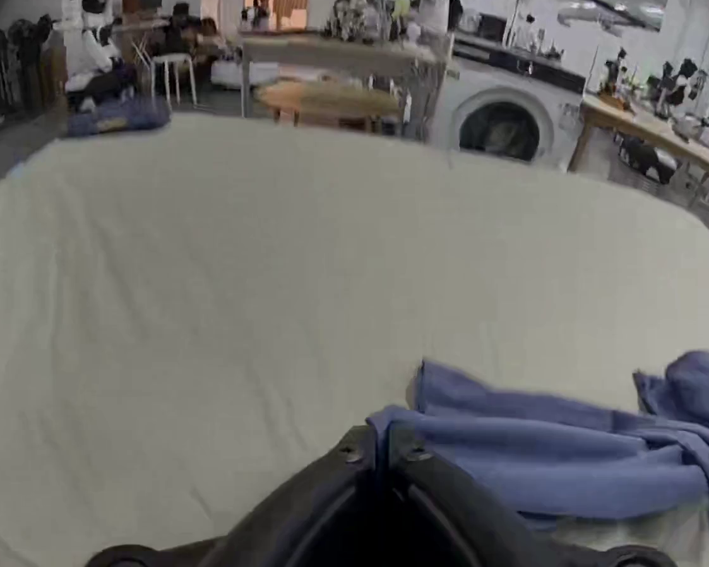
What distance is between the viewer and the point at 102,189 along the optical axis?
0.52 metres

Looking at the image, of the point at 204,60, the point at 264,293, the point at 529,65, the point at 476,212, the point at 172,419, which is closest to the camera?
the point at 172,419

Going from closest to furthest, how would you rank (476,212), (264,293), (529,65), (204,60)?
(264,293), (476,212), (529,65), (204,60)

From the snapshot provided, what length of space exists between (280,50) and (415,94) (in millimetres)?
603

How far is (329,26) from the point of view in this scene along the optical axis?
1.31 metres

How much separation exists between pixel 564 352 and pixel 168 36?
4394 millimetres

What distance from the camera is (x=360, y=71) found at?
129.9 cm

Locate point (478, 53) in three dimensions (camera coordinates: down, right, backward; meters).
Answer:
(-0.843, 0.447, -1.086)

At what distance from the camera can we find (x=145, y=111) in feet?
2.46

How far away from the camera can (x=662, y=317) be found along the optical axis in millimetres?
462

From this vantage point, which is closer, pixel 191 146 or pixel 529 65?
pixel 191 146

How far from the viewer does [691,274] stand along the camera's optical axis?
1.908ft

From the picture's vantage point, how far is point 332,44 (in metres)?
1.20

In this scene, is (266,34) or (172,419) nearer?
(172,419)

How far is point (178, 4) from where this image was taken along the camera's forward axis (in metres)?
2.96

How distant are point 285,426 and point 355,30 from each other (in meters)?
1.49

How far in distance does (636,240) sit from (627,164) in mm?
3877

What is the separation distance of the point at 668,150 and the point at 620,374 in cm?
157.1

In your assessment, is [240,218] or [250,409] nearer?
[250,409]

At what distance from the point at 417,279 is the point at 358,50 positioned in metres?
1.16

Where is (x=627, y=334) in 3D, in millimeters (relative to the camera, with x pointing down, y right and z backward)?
(81, 402, -427)

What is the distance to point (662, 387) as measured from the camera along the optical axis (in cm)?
34.8

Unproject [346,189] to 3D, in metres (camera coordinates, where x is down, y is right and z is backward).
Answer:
(-0.167, -0.015, -0.624)
